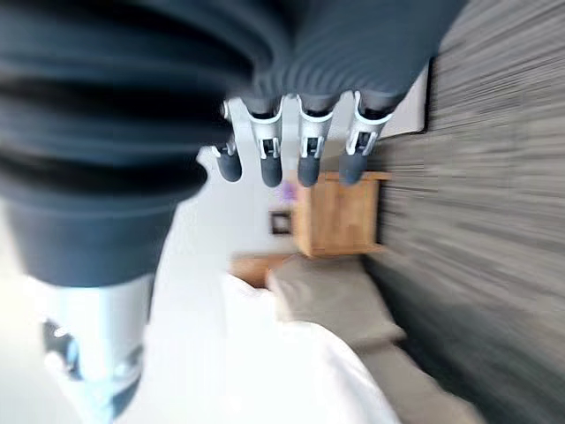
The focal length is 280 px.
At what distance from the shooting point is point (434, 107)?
1061 millimetres

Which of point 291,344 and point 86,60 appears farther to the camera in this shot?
point 291,344

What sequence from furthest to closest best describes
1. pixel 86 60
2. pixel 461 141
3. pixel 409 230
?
pixel 409 230 → pixel 461 141 → pixel 86 60

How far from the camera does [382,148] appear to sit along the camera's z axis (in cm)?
143.4

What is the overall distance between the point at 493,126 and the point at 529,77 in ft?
0.476

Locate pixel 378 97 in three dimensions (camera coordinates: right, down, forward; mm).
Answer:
(41, -50, 106)

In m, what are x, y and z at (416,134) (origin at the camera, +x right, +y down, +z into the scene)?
(0.615, -0.393, 1.175)

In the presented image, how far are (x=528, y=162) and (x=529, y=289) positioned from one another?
335 millimetres

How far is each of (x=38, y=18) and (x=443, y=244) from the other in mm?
1208

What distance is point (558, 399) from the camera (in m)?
0.657

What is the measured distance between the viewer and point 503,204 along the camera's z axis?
2.631 feet

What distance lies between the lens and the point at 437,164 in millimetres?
1056

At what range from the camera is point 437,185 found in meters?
1.058

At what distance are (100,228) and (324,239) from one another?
1335mm

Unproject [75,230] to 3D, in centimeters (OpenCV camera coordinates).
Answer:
(-6.3, 0.1, 8.9)

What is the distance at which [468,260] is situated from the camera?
926mm

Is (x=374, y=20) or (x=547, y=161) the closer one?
(x=374, y=20)

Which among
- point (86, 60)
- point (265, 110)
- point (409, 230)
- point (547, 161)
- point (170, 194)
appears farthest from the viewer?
point (409, 230)

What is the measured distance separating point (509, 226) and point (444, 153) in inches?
14.25

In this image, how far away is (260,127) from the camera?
146 millimetres

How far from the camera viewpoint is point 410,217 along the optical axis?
1.227 metres

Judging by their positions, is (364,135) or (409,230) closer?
(364,135)

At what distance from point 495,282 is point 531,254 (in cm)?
14.3
